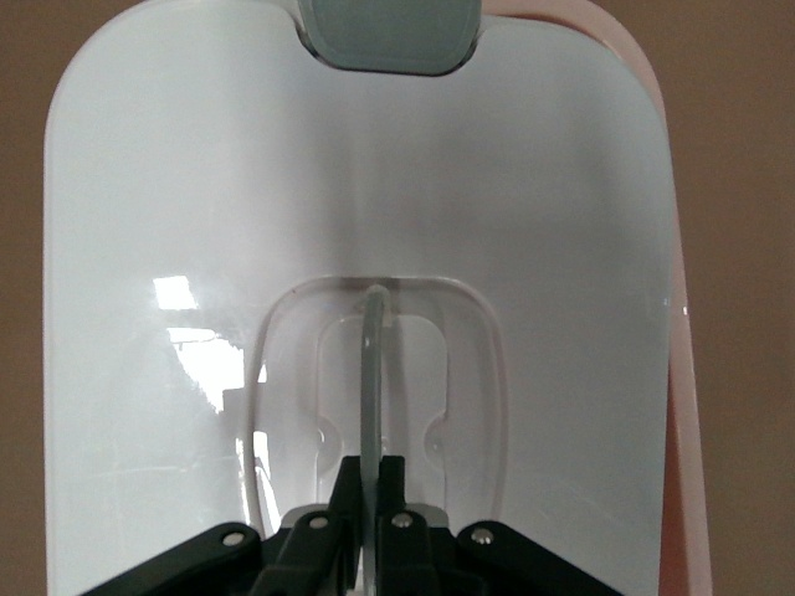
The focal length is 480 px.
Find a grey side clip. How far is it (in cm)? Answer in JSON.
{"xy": [377, 36], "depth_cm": 20.0}
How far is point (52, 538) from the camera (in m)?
0.187
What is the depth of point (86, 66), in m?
0.187
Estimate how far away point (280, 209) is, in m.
0.209
